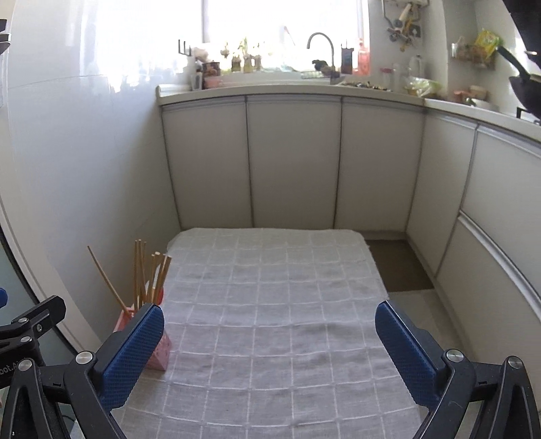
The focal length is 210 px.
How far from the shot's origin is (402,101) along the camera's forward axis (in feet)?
2.75

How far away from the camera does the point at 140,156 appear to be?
0.78 m

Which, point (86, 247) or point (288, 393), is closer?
point (288, 393)

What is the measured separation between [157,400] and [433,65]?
1.94 meters

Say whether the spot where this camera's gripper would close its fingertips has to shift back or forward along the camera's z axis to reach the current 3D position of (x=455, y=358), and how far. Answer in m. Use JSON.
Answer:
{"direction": "back", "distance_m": 0.073}

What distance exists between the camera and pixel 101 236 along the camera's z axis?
1.975 feet

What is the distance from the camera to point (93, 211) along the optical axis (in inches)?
22.12

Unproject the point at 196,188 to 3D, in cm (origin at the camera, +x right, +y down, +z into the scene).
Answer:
(-35.8, -17.0, 109.0)

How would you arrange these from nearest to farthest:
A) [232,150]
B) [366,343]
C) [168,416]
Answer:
[168,416]
[366,343]
[232,150]

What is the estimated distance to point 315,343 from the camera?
1.327 ft

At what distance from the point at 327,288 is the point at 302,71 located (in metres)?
1.21

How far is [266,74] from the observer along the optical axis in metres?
1.26

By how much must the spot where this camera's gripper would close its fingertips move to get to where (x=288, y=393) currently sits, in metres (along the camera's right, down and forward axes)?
(0.026, 0.243, 0.191)

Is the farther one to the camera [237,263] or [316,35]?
[316,35]

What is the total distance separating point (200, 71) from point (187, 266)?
116.5 centimetres

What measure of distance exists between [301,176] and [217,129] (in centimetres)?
43.2

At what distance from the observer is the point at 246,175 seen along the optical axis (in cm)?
106.3

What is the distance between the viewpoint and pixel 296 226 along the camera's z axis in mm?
1202

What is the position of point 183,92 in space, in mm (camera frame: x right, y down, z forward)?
(-450, -673, 1019)

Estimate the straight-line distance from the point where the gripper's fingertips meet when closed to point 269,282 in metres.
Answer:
0.43

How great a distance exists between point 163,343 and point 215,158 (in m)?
0.83

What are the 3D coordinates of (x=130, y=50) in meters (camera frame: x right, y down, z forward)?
(-0.508, -0.622, 0.570)

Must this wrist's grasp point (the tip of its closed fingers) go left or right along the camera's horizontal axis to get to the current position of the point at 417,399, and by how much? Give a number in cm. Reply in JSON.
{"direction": "right", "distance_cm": 5.3}

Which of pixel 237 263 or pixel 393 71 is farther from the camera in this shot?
pixel 393 71

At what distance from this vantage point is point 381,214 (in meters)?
1.16

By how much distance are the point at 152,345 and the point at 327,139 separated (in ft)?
3.37

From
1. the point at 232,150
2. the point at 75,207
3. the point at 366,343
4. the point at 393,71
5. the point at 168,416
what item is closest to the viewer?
the point at 168,416
